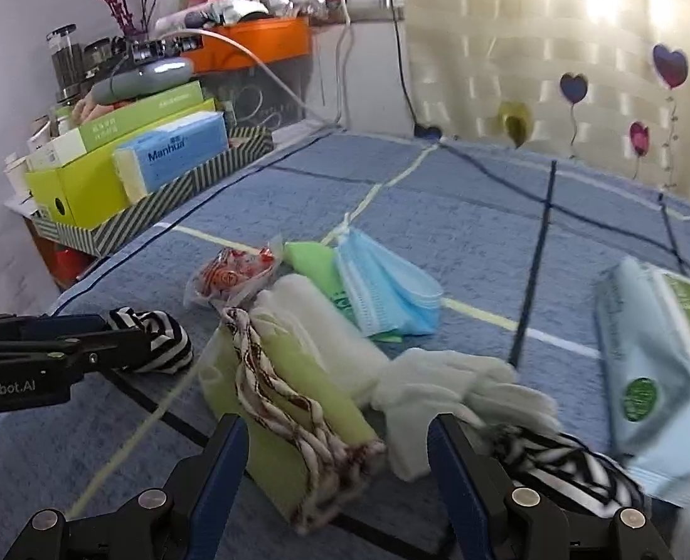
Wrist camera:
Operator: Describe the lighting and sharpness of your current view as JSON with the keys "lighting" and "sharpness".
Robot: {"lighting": "indoor, with bright light coming through the curtain at the top right", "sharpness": "slightly soft"}
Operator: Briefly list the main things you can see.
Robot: Face mask, pale glove, green cloth, braided cord, striped black-and-white fabric, red-and-clear plastic packet, wipes-style pack, boxes, curtain
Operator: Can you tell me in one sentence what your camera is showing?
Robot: A pile of soft items, including a pale glove, a blue face mask and a green cloth with a braided cord, lies on a blue checked cover between robot grippers, with boxes and a curtain behind.
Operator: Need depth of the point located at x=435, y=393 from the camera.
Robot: 14.0cm.
